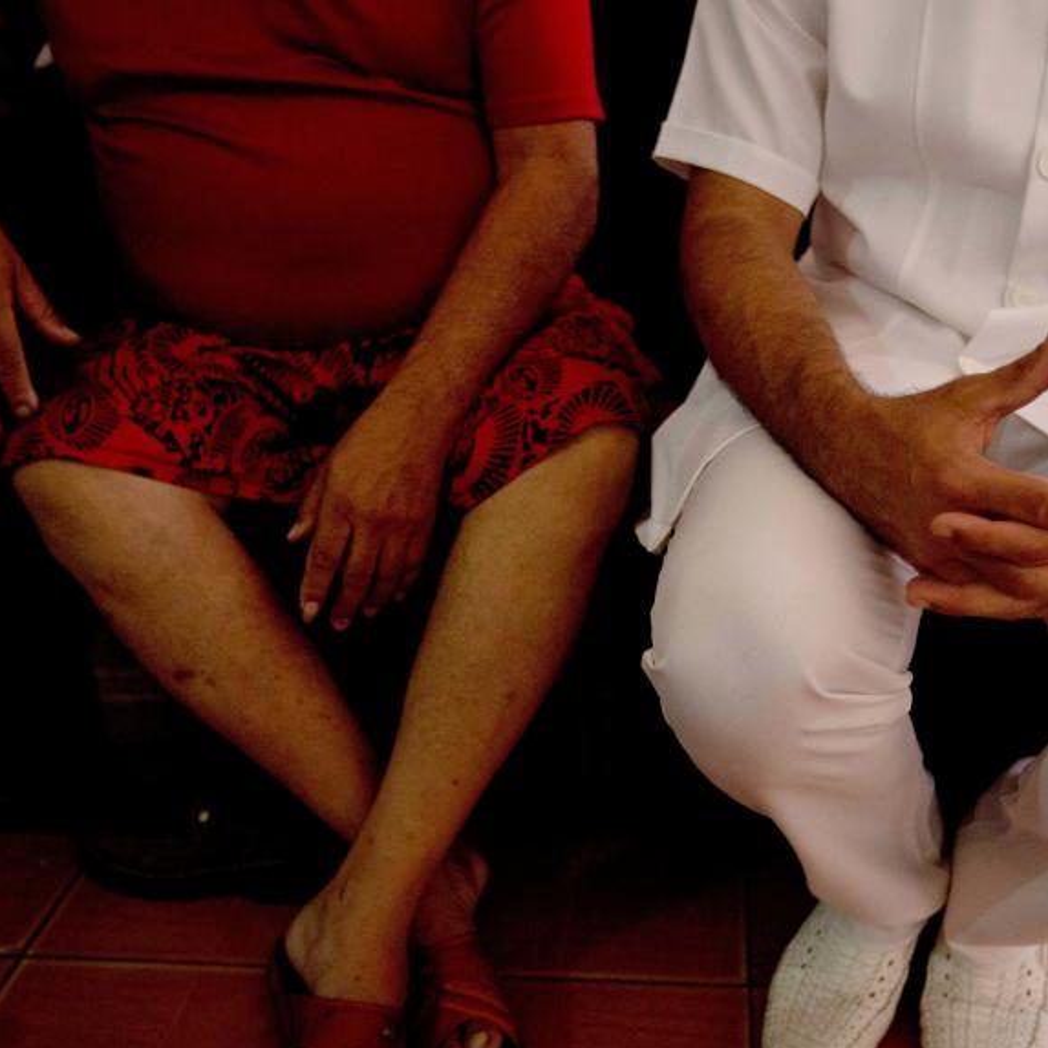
Checking: how far is the white leather shoe at (x=988, y=1025) from my camera right now?
Options: 1061 mm | 196 mm | 344 mm | 604 mm
1061 mm
what is distance of the black shoe at (x=211, y=849) to the camera
Options: 1260 mm | 854 mm | 578 mm | 392 mm
1260 mm
Depth check: is the point at (x=635, y=123) in front of the woven white shoe at (x=834, y=995) from the camera's point of view?
Options: Yes | No
No
